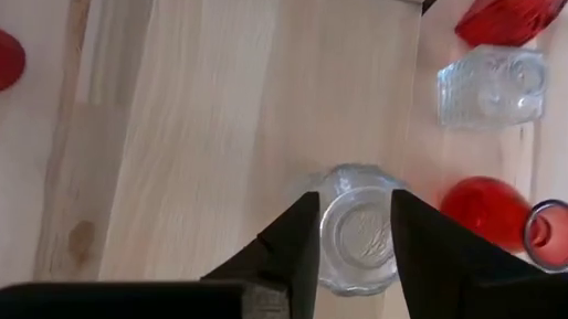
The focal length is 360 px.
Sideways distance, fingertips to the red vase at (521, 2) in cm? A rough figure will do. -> 14 cm right
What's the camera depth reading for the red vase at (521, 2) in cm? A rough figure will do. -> About 27 cm
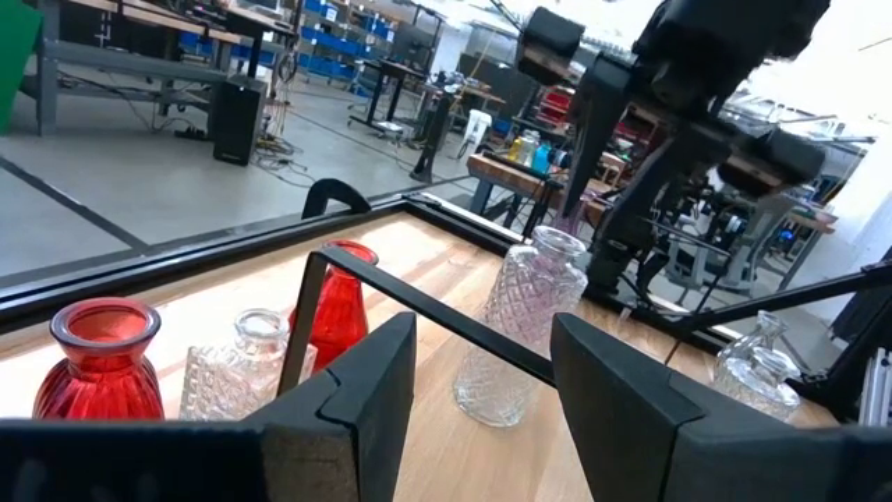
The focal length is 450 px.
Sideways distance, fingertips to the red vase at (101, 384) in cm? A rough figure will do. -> 16 cm left
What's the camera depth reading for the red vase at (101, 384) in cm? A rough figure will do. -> About 19 cm
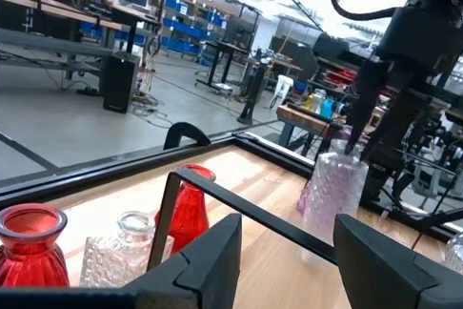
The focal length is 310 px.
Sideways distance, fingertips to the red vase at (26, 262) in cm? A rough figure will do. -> 16 cm left
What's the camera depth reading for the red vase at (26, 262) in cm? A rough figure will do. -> About 19 cm
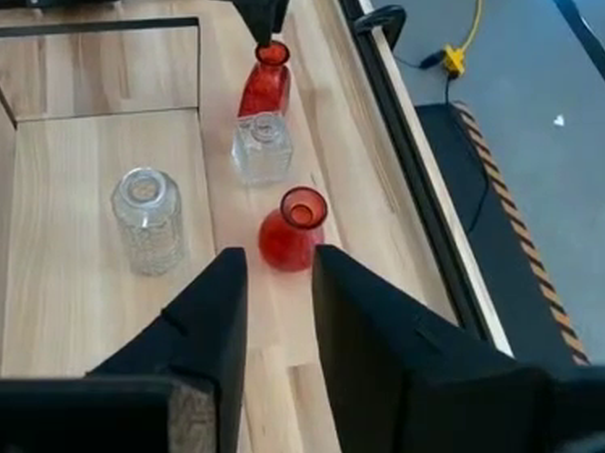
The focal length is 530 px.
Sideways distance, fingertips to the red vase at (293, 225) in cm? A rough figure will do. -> 5 cm right
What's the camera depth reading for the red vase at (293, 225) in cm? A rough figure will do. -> About 47 cm
